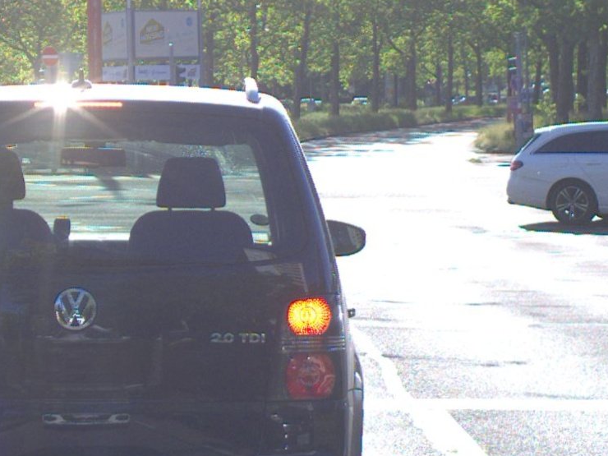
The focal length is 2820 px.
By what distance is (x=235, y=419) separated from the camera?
799cm

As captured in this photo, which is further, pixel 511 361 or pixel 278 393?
pixel 511 361

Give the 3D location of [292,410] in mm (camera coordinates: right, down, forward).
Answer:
(-34, 511, 7945)

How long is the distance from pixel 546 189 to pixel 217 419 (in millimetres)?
33261

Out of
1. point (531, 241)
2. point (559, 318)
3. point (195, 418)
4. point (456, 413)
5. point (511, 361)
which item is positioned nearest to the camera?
point (195, 418)

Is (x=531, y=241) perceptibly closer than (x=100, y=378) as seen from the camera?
No

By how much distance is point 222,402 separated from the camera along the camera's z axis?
797 centimetres

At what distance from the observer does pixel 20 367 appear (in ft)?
26.4

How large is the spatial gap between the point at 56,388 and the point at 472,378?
8.86 meters

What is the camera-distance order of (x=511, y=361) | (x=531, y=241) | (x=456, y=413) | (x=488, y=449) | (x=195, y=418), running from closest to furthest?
(x=195, y=418) < (x=488, y=449) < (x=456, y=413) < (x=511, y=361) < (x=531, y=241)

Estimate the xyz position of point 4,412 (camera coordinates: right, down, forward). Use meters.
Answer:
(-0.85, 0.52, 7.95)

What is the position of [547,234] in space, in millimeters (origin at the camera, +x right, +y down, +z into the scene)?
(3233, 87, 37659)

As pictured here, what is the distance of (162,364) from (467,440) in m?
5.55

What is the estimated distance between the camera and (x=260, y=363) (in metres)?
7.99

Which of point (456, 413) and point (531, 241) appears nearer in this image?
point (456, 413)

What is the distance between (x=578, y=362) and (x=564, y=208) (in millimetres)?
22774

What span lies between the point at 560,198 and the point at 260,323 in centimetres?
3297

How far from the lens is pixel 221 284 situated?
7.97 metres

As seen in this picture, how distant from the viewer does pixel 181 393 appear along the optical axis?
8.02 meters

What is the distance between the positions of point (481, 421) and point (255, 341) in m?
6.45

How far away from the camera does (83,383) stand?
799 centimetres

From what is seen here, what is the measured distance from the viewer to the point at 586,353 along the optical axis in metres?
18.7

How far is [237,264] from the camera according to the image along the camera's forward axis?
8076mm
